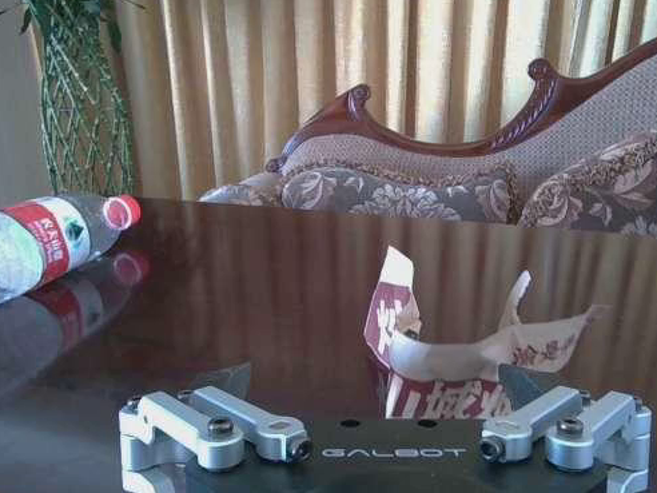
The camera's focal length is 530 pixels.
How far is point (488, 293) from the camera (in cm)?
40.7
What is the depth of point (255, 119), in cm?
247.3
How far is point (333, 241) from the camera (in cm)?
52.6
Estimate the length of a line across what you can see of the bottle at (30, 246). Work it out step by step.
Actual size: about 6.3 cm
Edge pixels: (18, 205), (41, 283)
Apparent size = sqrt((41 - 18)^2 + (283 - 205)^2) = 81 px
